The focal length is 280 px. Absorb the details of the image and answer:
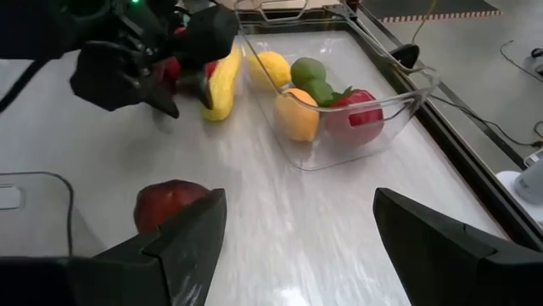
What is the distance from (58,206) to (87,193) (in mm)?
28

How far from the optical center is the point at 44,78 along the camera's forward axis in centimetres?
42.2

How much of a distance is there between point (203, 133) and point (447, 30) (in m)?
3.256

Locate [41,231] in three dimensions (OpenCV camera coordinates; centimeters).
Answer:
(-22.7, 7.4, 26.7)

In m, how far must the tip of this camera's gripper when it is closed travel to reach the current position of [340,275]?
0.183

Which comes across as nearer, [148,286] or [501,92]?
[148,286]

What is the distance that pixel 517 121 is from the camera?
186.8 centimetres

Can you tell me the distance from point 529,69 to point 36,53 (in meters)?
3.225

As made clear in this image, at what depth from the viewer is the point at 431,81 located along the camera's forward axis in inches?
11.91

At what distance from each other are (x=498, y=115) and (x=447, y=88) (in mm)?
376

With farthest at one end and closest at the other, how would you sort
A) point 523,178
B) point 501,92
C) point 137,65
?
point 501,92 > point 523,178 > point 137,65

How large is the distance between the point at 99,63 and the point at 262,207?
19.8 centimetres

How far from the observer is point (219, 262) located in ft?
0.850

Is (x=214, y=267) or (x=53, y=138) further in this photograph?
(x=53, y=138)

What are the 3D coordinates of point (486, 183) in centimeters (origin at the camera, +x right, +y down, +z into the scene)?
(24.9, 3.2, 31.9)

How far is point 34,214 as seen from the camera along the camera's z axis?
0.278 metres

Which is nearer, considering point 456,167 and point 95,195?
point 95,195

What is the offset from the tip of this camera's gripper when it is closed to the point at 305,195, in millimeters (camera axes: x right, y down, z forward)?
(25, 27, 203)

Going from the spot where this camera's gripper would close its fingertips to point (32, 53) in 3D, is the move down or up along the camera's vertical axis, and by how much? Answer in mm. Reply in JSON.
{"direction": "up", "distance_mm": 82}

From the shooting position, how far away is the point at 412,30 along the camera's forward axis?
2707 millimetres

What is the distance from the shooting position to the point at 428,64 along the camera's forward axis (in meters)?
2.306

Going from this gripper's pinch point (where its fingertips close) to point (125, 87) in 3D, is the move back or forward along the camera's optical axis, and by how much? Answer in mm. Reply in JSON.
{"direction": "forward", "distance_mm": 112}

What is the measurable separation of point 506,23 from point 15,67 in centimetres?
399.6

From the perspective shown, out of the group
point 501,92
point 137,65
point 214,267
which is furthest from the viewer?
point 501,92

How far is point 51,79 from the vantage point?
0.422 metres

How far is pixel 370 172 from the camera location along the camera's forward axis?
339 mm

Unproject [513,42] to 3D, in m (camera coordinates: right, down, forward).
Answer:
(2.315, -1.090, 2.634)
